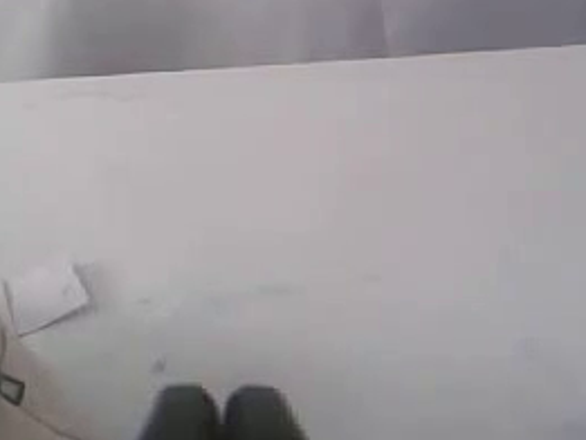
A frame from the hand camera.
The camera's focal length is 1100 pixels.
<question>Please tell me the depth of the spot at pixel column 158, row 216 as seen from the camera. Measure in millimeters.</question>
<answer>roughly 671 mm</answer>
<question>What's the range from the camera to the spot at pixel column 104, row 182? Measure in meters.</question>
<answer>roughly 0.706 m</answer>
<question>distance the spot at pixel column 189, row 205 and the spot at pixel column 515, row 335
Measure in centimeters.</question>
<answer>roughly 21.8 cm</answer>
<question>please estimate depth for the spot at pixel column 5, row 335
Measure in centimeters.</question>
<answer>roughly 47.0 cm</answer>
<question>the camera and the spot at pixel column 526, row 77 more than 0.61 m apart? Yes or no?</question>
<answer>yes</answer>
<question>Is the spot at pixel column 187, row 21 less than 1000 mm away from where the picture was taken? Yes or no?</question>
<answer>yes</answer>
